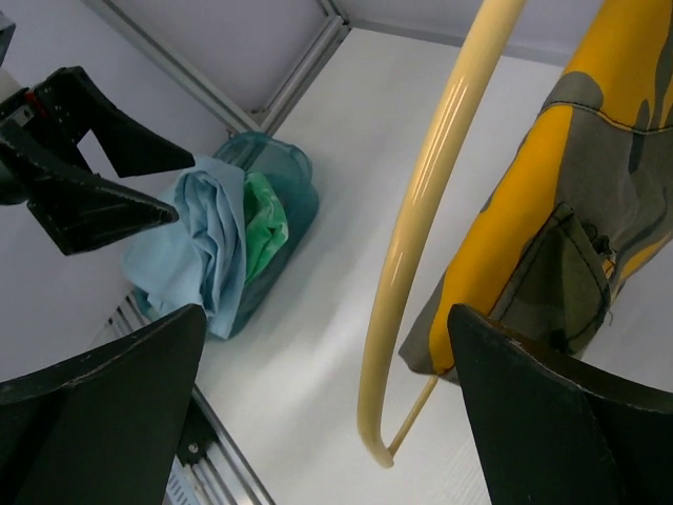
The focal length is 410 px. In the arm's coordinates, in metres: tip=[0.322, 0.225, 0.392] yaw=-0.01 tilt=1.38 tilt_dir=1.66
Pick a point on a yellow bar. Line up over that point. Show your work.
Yellow bar: pixel (491, 28)
Where the gripper would land: (493, 416)
Offset right in the picture: about 0.073 m
Offset up in the picture: about 0.054 m
Picture right, in the arm's axes = (cos(yaw), sin(yaw)) = (cos(-0.01), sin(-0.01)) = (1.000, -0.010)
Picture up, in the arm's axes = (-sin(yaw), cos(yaw)) = (0.010, 1.000)
Move = offset right * picture right + offset up * picture up = 0.073 * (1.000, -0.010) + 0.054 * (0.010, 1.000) = (0.074, 0.053) m
Target = tip + move = (0.322, 0.225) + (0.074, 0.053) = (0.396, 0.278) m
Length of the move = sqrt(0.074^2 + 0.053^2) = 0.091 m
Already lined up (within 0.02 m)? 0.091 >= 0.02, so no
